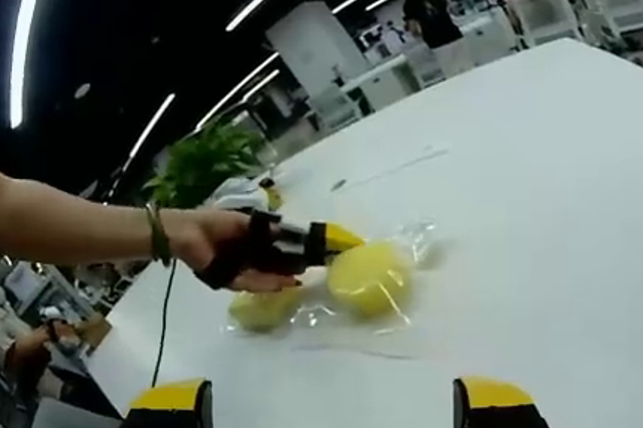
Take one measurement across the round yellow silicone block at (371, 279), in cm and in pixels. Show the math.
Actual size ≈ 7.2 cm
Edge pixels: (346, 305), (399, 252)
Apparent size = √((399 - 346)² + (305 - 252)²) = 75 px
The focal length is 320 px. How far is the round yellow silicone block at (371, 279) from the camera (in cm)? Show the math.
Depth = focal length × actual size / apparent size = 320 × 7.2 / 75 = 30.7 cm
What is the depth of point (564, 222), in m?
0.231
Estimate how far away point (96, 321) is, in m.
1.132
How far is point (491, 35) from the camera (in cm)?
216.3
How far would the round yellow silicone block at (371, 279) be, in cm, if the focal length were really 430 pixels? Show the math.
Depth = focal length × actual size / apparent size = 430 × 7.2 / 75 = 41.3 cm
